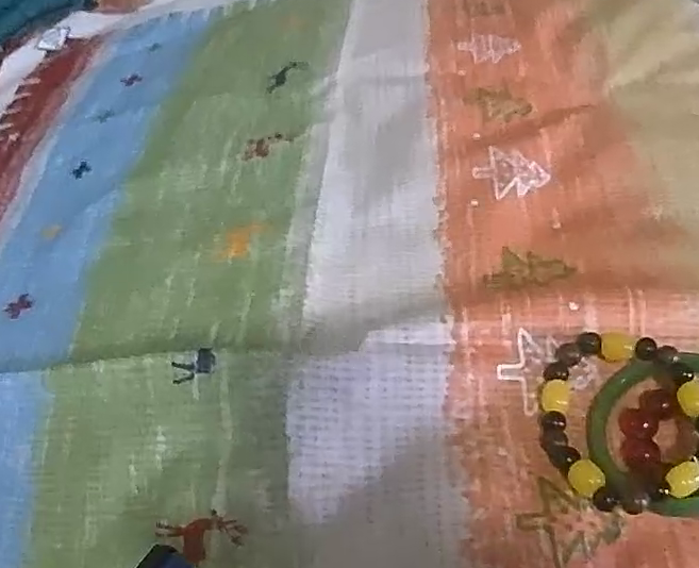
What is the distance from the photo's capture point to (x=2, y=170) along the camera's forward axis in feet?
1.437

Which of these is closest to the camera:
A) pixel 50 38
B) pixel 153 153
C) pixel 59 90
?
pixel 153 153

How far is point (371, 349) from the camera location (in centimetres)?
26.5

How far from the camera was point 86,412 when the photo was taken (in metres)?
0.273

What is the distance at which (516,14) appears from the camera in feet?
1.523

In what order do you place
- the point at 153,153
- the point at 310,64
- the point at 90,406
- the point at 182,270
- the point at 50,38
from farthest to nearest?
the point at 50,38, the point at 310,64, the point at 153,153, the point at 182,270, the point at 90,406

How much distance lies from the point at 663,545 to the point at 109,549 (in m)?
0.213

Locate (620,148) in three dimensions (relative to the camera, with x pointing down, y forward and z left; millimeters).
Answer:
(-81, 347, -152)

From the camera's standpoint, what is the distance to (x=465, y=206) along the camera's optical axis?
1.082ft

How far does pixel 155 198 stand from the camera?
1.211 ft

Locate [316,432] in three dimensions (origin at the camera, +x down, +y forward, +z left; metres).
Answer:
(0.057, 0.249, 0.013)

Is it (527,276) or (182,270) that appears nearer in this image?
(527,276)

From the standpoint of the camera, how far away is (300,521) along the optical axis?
0.227 metres

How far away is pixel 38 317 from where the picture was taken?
324 mm

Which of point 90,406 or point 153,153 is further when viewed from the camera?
point 153,153

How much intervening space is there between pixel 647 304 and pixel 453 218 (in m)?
0.107

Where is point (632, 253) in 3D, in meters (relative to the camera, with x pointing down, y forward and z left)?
(-0.017, 0.294, -0.135)

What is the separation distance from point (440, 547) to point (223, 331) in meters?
0.139

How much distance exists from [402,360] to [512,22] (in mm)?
312

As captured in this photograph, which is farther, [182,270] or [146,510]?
[182,270]

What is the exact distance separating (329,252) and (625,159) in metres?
0.173

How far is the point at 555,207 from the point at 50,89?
0.426 m

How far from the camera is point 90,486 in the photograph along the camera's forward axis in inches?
9.86
